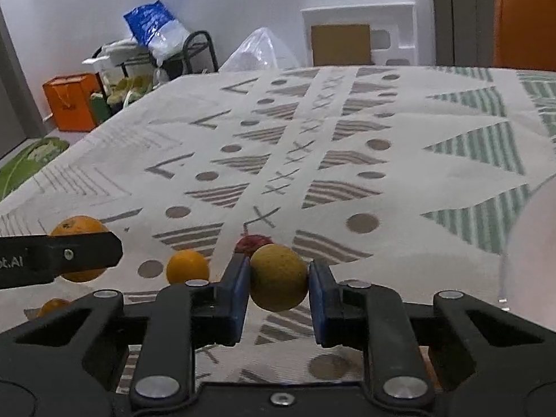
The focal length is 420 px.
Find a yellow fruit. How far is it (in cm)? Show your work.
Location: (278, 271)
Opposite edges: (278, 245), (278, 311)
Span in the image = 311 - 245 = 66 px
Actual span ≈ 2.1 cm
Distance = focal length · actual span / span in the image = 420 · 2.1 / 66 = 13.4 cm
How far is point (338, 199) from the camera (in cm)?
27.2
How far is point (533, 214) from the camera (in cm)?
18.6
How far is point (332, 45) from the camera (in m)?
1.69
